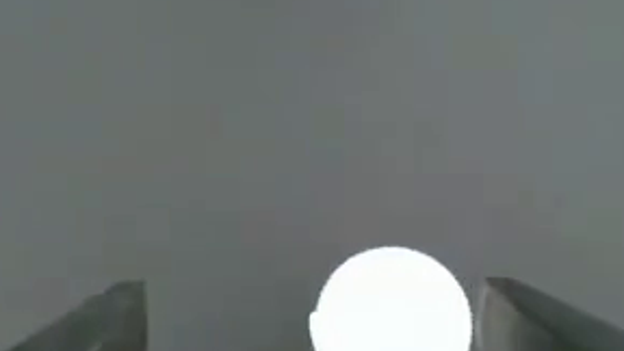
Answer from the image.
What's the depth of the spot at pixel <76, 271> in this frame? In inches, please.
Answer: 7.6 in
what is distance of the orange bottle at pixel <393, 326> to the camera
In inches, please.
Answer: 4.9 in
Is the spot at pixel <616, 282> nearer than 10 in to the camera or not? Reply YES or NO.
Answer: YES
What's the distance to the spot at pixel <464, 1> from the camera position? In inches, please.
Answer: 7.9 in
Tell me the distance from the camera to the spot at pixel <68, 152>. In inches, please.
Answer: 7.8 in
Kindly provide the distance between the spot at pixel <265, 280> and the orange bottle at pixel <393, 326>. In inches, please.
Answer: 2.7 in
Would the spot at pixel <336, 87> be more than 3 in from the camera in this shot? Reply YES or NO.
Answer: YES
